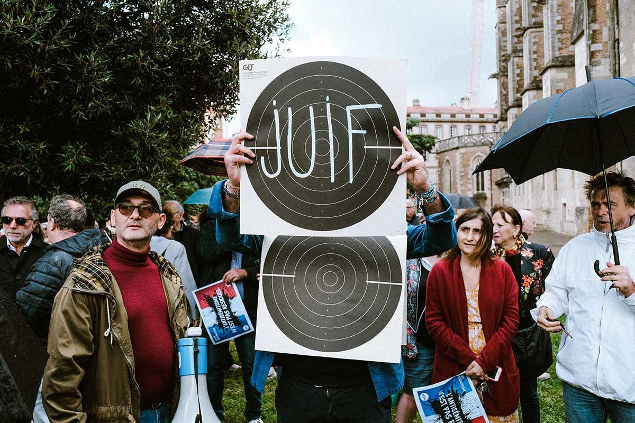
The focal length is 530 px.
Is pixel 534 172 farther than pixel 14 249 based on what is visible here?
No

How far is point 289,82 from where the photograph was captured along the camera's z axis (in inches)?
91.1

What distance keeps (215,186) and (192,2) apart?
460cm

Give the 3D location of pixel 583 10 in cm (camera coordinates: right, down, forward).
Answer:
(930, -704, 1870)

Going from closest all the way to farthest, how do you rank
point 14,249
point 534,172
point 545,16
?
point 534,172 → point 14,249 → point 545,16

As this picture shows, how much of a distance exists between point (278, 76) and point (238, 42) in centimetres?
436

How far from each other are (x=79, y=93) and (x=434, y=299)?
162 inches

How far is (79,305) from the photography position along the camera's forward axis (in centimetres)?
239

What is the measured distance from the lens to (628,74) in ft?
47.1

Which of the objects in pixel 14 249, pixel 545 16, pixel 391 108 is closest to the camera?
pixel 391 108

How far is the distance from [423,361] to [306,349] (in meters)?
2.25

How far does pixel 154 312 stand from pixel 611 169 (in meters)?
15.1

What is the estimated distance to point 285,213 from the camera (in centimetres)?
236

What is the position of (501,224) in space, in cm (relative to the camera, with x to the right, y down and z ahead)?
(163, 12, 474)

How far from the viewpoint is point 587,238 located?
131 inches

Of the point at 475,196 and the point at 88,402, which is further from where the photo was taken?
the point at 475,196

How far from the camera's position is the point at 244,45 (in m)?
6.39

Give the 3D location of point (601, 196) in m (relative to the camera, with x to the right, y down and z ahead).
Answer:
(1.72, -0.09, 3.23)

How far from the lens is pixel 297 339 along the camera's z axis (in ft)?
7.89

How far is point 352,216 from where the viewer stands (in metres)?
2.31

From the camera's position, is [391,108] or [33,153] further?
[33,153]

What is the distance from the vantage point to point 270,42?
6879 mm

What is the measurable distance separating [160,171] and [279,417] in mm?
4140
